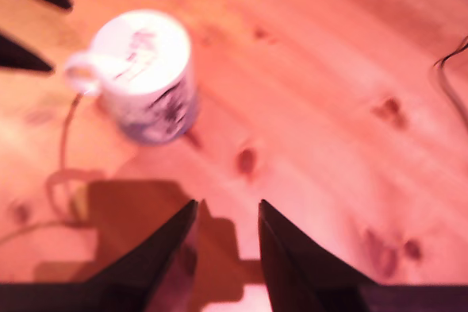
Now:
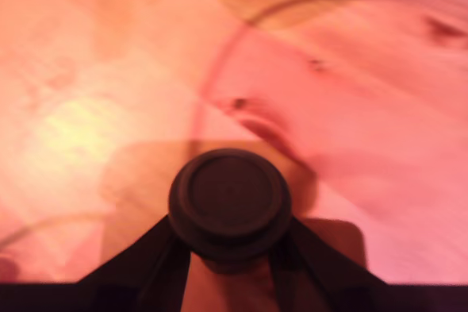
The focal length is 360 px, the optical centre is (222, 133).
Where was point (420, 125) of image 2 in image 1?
[247, 76]
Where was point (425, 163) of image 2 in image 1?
[245, 90]
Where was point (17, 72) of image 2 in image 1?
[57, 27]
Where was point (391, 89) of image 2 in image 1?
[239, 60]
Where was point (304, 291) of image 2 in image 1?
on the gripper
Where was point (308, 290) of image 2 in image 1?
on the gripper
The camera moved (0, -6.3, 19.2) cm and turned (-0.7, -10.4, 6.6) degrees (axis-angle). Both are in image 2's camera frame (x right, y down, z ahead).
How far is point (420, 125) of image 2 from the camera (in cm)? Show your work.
Match in image 1: (247, 76)
Lens distortion: small
Corrected for the turn = (247, 76) rotated by (0.7, 10.4, -6.6) degrees = (307, 63)
Shift in x = 307 − 420 = -113 px
Pixels from centre = 307 − 222 = 85 px
Depth = (focal length × move right − pixels from centre × move ahead) / shift = (360 × 0 − 85 × 19.2) / (-113) = (0 − 1632) / (-113) = -1632 / (-113) = 14.4 cm
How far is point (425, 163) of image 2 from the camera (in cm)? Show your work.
Match in image 1: (245, 90)
Lens distortion: small
Corrected for the turn = (245, 90) rotated by (0.7, 10.4, -6.6) degrees = (306, 78)
Shift in x = 306 − 425 = -119 px
Pixels from centre = 306 − 222 = 84 px
Depth = (focal length × move right − pixels from centre × move ahead) / shift = (360 × 0 − 84 × 19.2) / (-119) = (0 − 1612.8) / (-119) = -1612.8 / (-119) = 13.6 cm
